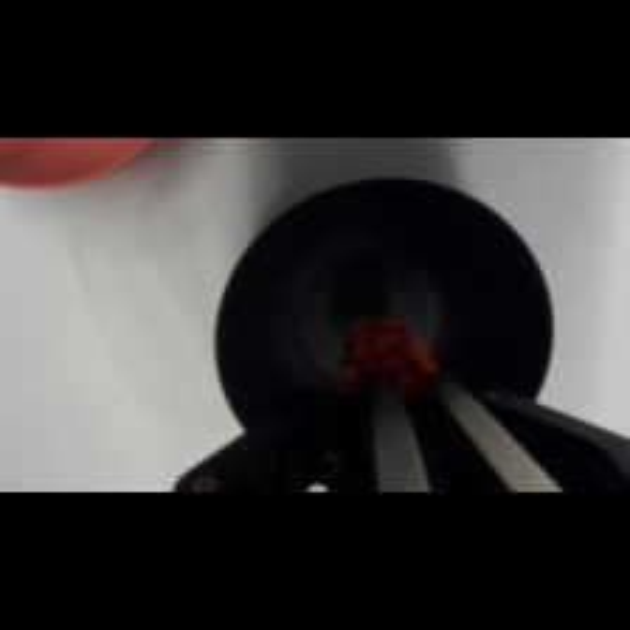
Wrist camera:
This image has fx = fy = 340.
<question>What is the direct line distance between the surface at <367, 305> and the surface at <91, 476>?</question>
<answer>It comes to 254 mm.</answer>
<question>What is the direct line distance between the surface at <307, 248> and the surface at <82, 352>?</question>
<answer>It comes to 178 mm.</answer>
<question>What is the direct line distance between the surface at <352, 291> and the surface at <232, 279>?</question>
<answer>It comes to 89 mm.</answer>
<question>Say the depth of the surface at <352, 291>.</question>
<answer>Estimated at 226 mm.</answer>
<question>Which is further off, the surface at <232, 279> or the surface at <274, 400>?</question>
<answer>The surface at <274, 400>, it's more distant.</answer>
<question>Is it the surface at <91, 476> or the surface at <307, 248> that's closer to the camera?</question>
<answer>Closer: the surface at <307, 248></answer>
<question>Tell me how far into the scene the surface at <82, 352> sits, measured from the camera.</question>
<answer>Estimated at 242 mm.</answer>
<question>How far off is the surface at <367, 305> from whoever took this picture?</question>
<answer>It's 228 mm away.</answer>
